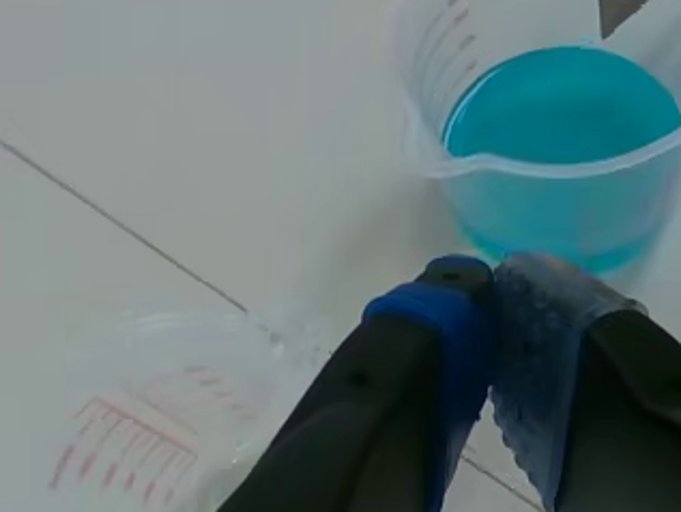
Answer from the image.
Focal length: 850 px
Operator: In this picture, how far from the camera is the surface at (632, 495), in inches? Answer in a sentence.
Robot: The depth of the surface at (632, 495) is 3.4 inches.
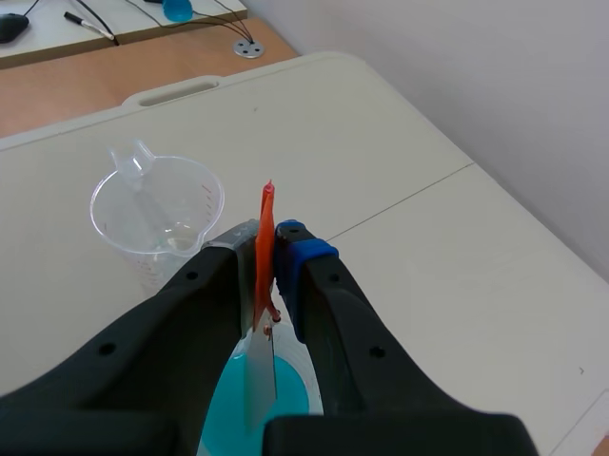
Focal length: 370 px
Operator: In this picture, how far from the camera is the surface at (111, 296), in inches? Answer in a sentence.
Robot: The depth of the surface at (111, 296) is 12.6 inches.
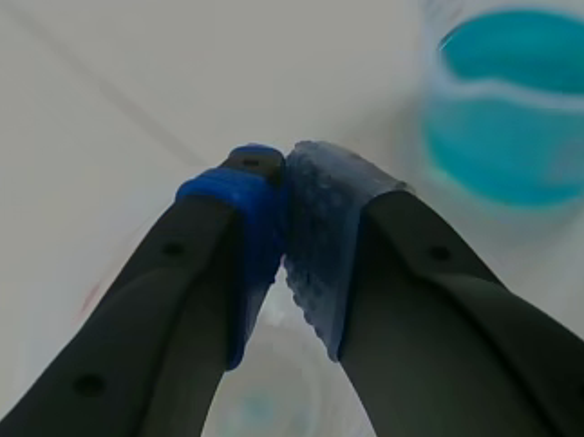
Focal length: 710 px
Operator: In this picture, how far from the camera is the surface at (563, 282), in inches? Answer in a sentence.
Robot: The depth of the surface at (563, 282) is 10.6 inches.
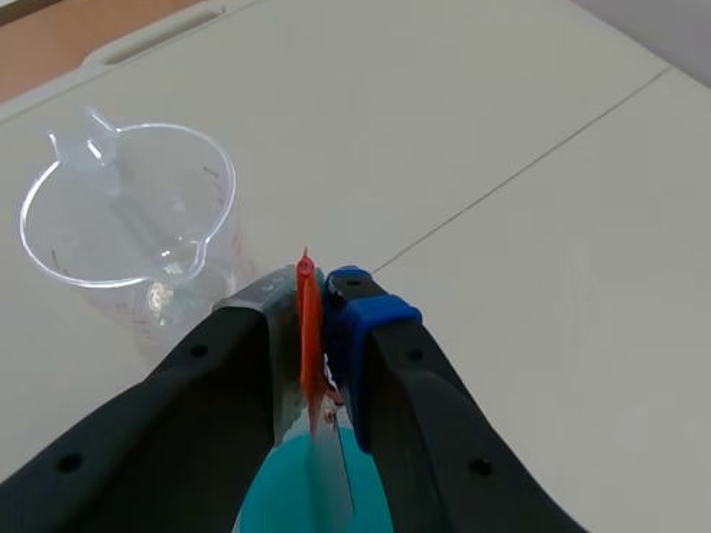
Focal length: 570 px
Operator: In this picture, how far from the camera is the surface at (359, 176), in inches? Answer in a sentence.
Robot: The depth of the surface at (359, 176) is 14.5 inches.
